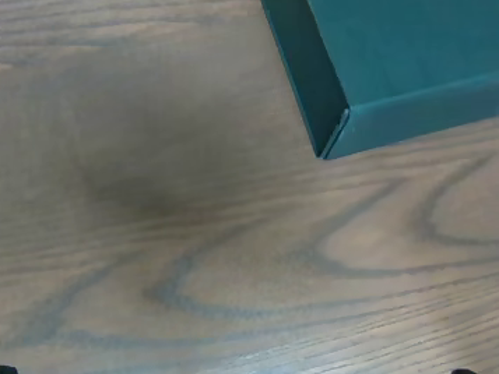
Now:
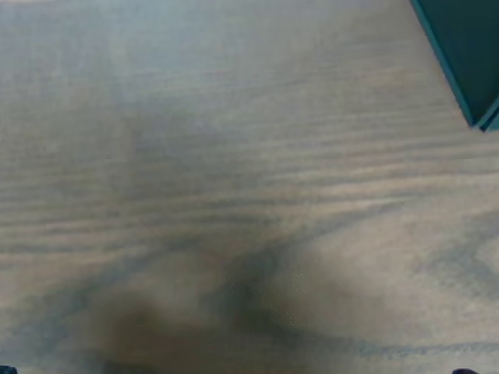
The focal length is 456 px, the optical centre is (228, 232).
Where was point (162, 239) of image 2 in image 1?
[116, 255]
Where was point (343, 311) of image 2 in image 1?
[233, 292]
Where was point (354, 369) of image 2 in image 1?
[240, 326]
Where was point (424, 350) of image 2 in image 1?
[281, 311]
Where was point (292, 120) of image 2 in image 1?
[197, 161]
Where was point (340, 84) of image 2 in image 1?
[229, 130]
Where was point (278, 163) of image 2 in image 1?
[189, 195]
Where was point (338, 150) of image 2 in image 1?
[229, 181]
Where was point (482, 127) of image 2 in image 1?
[324, 158]
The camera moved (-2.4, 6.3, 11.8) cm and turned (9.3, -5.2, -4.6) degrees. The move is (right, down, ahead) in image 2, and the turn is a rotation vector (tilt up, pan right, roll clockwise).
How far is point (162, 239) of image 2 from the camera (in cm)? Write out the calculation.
In image 1: (116, 255)
Lens distortion: small
With the camera's turn undone = (116, 255) rotated by (-9.3, 5.2, 4.6) degrees = (153, 322)
Disparity in y = 322 - 239 = 83 px
Pixels from centre = 322 - 232 = 90 px
Depth = (focal length · move down - pixels from centre · move ahead) / disparity = (456 · 6.3 - 90 · 11.8) / 83 = (2872.8 - 1062) / 83 = 1810.8 / 83 = 21.8 cm
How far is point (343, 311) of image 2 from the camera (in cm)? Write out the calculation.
In image 1: (233, 292)
Lens distortion: small
With the camera's turn undone = (233, 292) rotated by (-9.3, 5.2, 4.6) degrees = (267, 372)
Disparity in x = 267 - 343 = -76 px
Pixels from centre = 267 - 228 = 39 px
Depth = (focal length · move right - pixels from centre · move ahead) / disparity = (456 · (-2.4) - 39 · 11.8) / (-76) = (-1094.4 - 460.2) / (-76) = -1554.6 / (-76) = 20.5 cm
